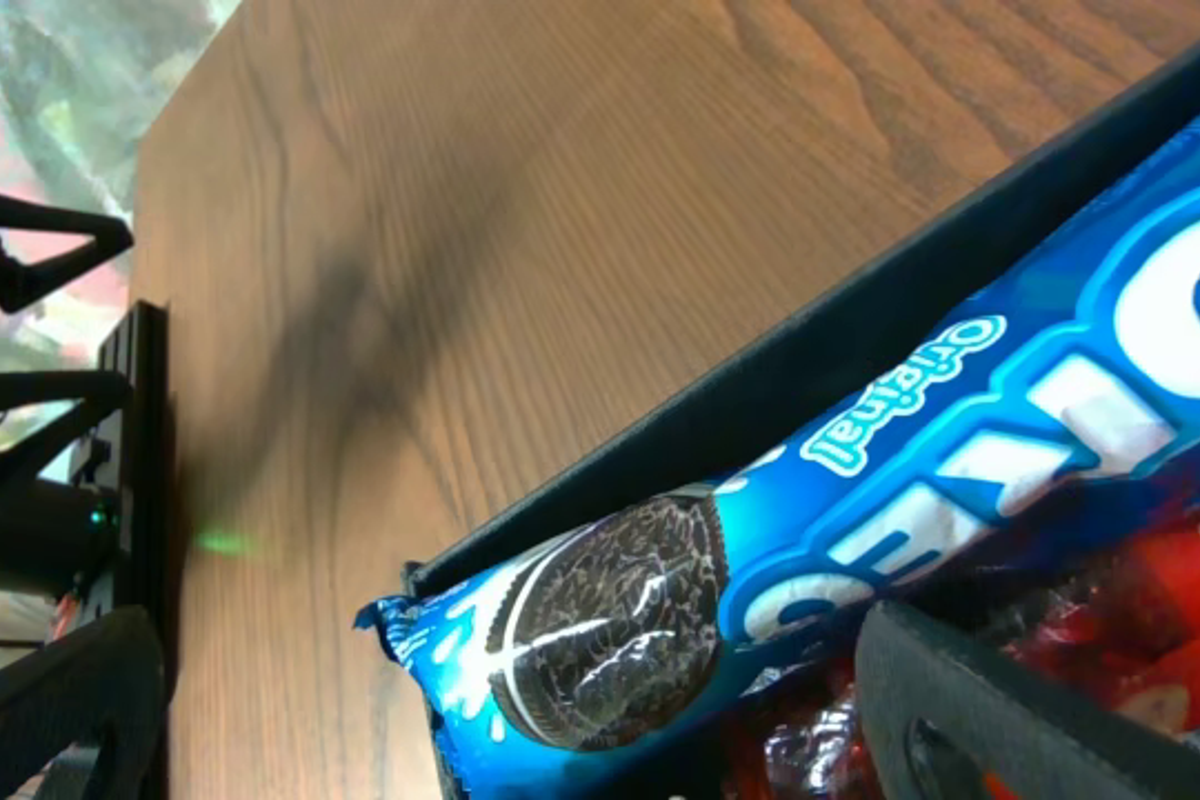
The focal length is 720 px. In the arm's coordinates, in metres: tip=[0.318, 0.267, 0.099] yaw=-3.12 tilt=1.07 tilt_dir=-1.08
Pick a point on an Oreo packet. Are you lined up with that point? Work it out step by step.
Oreo packet: at (1027, 436)
Going straight down, the gripper lands at: (602, 677)
Offset right in the image ≈ 0.063 m
Offset up in the image ≈ 0.024 m
Image right, in the arm's axes = (cos(yaw), sin(yaw)) = (cos(-3.12), sin(-3.12)) = (-1.000, -0.022)
Image up, in the arm's axes = (-sin(yaw), cos(yaw)) = (0.022, -1.000)
Move = offset right × image right + offset up × image up = 0.063 × (-1.000, -0.022) + 0.024 × (0.022, -1.000) = (-0.062, -0.025) m
New position = tip + move = (0.318, 0.267) + (-0.062, -0.025) = (0.256, 0.242) m
Length of the move = √((-0.062)² + (-0.025)²) = 0.067 m
Lined up (within 0.02 m)? 0.067 ≥ 0.02, so no
